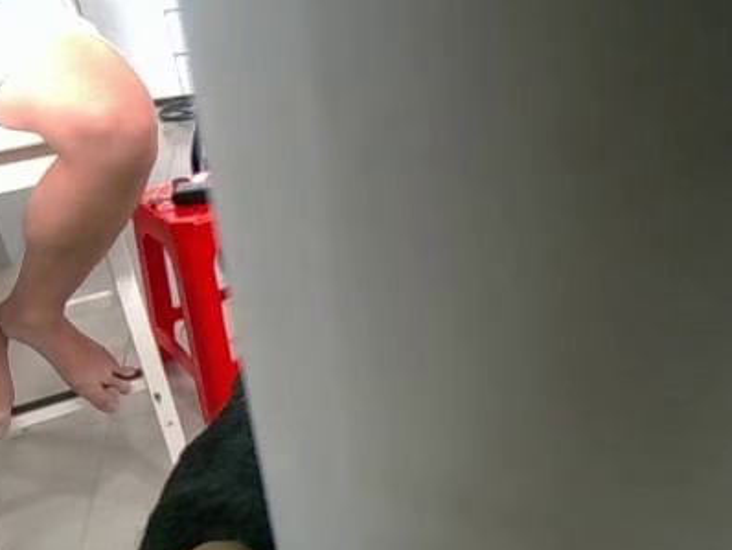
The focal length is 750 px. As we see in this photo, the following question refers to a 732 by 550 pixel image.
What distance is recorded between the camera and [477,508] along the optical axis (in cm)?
5.9

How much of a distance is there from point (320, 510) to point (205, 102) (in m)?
0.035

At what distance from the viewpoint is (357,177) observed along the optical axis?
2.02 inches

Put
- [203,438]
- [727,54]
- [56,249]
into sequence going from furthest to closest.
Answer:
[56,249] > [203,438] > [727,54]

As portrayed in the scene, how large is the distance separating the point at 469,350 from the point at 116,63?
0.959m

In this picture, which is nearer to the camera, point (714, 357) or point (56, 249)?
point (714, 357)

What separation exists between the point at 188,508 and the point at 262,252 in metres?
0.028

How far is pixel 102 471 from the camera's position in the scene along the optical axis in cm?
118.2

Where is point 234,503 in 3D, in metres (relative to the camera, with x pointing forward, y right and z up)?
(0.073, -0.012, -0.022)

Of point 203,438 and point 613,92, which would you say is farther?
point 203,438

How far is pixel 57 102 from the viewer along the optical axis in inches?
35.27

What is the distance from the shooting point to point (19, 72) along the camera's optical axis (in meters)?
0.914

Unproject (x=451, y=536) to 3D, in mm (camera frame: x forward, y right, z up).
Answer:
(60, 7, -21)

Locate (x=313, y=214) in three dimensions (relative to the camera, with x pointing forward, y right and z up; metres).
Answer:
(0.054, -0.004, 0.004)

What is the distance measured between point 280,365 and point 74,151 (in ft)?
3.022

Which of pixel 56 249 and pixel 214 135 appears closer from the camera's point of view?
pixel 214 135

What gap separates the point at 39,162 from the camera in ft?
3.059

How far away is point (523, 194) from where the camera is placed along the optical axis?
1.89 inches

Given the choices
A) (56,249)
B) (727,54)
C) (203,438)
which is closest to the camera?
(727,54)

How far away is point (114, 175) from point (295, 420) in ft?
3.002

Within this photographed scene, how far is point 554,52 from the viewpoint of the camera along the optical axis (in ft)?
0.146

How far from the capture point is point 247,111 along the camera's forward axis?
0.055 metres
